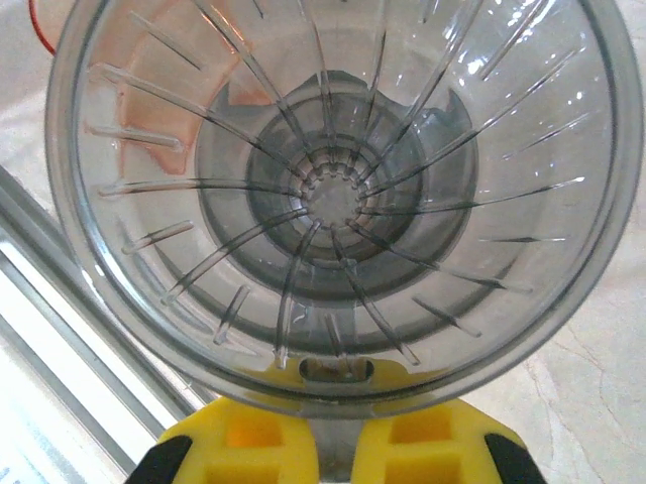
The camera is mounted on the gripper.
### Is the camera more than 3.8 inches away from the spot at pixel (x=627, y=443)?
Yes

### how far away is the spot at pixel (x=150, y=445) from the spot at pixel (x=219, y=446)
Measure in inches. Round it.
9

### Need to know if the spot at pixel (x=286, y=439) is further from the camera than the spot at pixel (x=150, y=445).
No

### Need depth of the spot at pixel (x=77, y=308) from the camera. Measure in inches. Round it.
10

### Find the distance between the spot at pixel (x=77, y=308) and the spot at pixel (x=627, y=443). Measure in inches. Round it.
14

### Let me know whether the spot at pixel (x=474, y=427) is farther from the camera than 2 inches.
Yes

